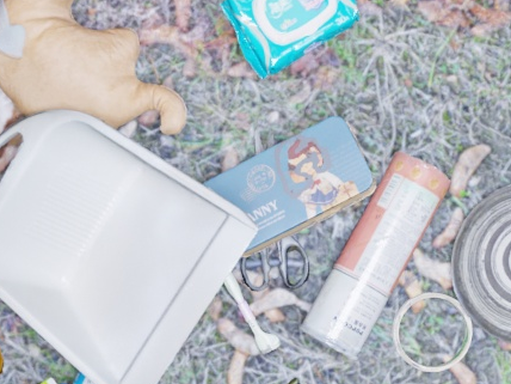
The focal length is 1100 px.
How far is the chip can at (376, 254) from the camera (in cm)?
115.4
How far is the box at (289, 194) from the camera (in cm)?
113.6
